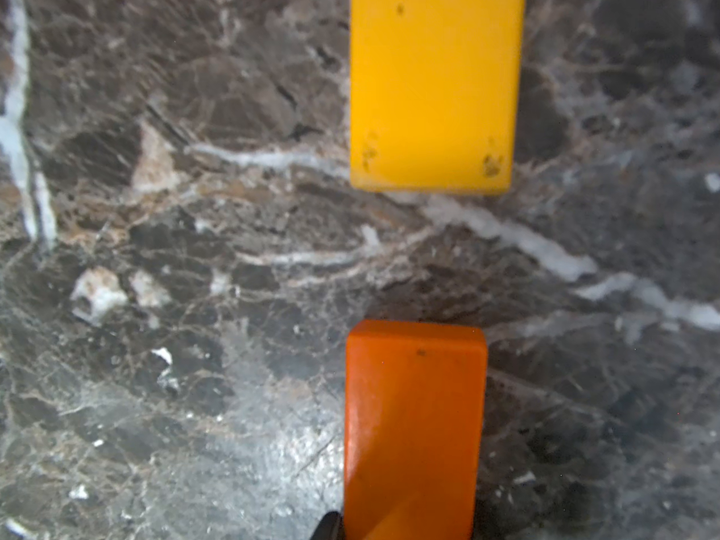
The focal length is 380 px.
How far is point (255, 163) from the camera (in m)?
0.088
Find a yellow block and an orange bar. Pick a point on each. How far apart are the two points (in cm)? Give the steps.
Yellow block: pixel (435, 7), depth ≈ 6.3 cm
Orange bar: pixel (417, 368), depth ≈ 7.7 cm
Difference across the image ≈ 5.8 cm
Depth difference = 7.7 − 6.3 = 1.4 cm
Total distance = √(difference across the image² + depth difference²) = √(5.8² + 1.4²) = 6.0 cm
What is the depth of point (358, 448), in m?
0.081
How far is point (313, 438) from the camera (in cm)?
9.9
